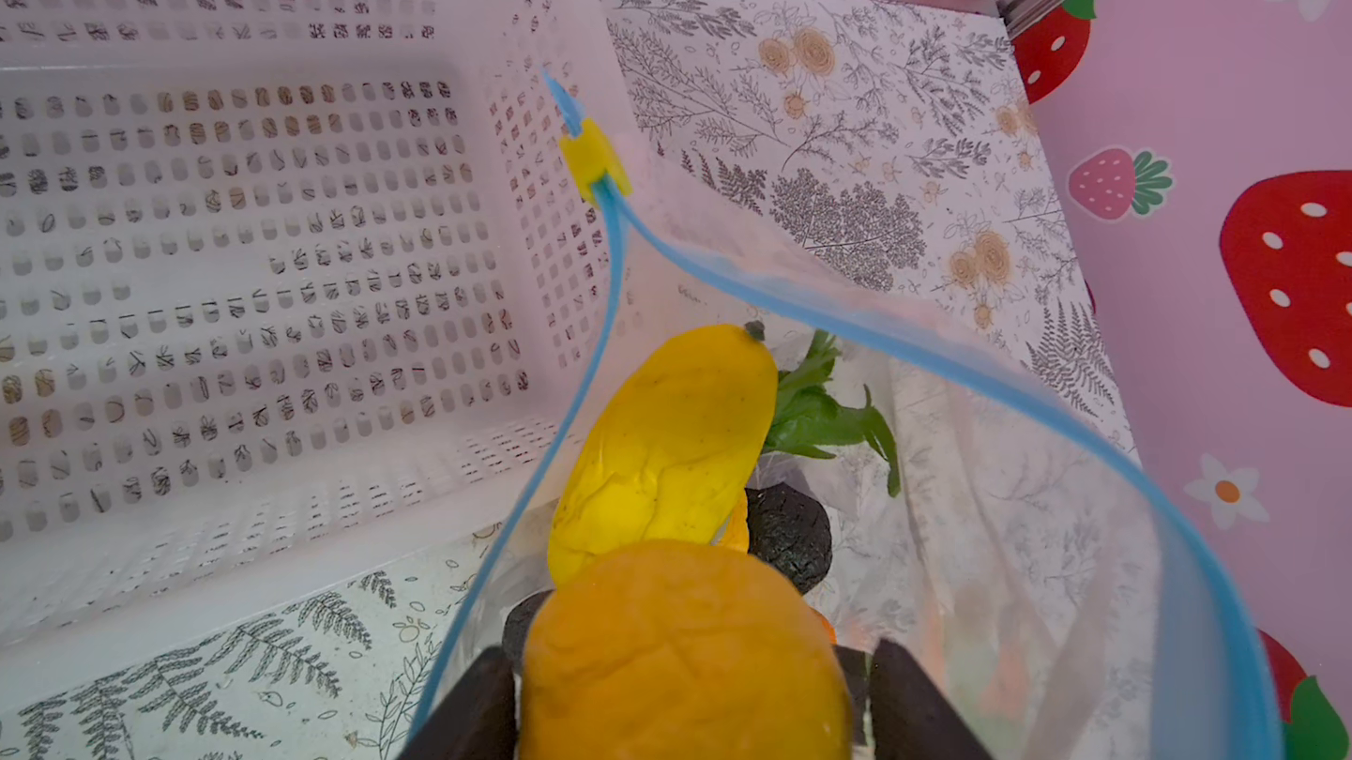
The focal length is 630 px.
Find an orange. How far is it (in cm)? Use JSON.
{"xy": [683, 719], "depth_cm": 7.9}
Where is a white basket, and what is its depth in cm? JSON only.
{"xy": [214, 277], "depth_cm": 28.6}
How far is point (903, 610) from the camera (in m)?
0.415
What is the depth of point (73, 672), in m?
0.168
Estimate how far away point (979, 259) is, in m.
0.530
